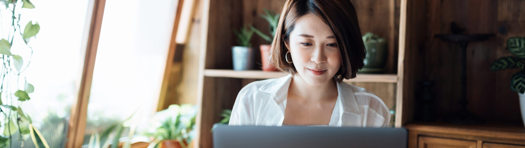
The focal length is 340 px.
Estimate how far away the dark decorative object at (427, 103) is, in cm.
172.5
